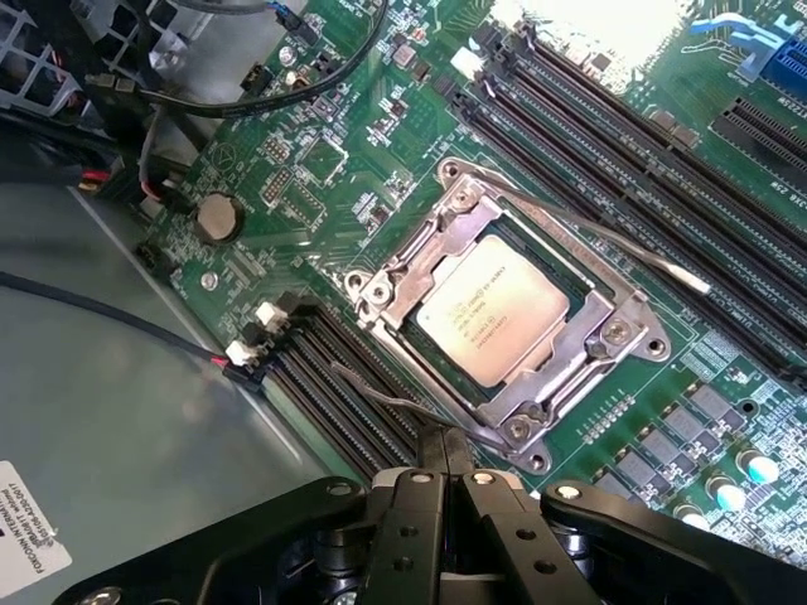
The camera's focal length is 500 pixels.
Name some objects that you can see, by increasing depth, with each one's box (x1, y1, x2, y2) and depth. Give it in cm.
- blue connector: [690, 13, 802, 82], 14.1 cm
- black memory slot: [711, 98, 807, 193], 14.2 cm
- cylindrical capacitor: [736, 449, 779, 484], 14.5 cm
- cylindrical capacitor: [706, 475, 746, 512], 14.8 cm
- black memory slot: [517, 38, 807, 267], 14.9 cm
- black memory slot: [488, 95, 807, 348], 15.0 cm
- black memory slot: [453, 95, 807, 391], 15.4 cm
- cylindrical capacitor: [673, 504, 710, 531], 15.4 cm
- black memory slot: [514, 68, 807, 310], 15.7 cm
- metal CPU socket: [416, 236, 569, 387], 17.1 cm
- black cable: [0, 271, 226, 362], 17.2 cm
- black cable: [135, 0, 390, 118], 18.2 cm
- black memory slot: [298, 335, 416, 464], 18.7 cm
- black memory slot: [314, 310, 422, 437], 19.4 cm
- black memory slot: [272, 362, 378, 480], 19.4 cm
- black memory slot: [282, 349, 402, 471], 19.9 cm
- green motherboard: [150, 0, 807, 566], 20.0 cm
- black cable: [124, 0, 208, 153], 24.2 cm

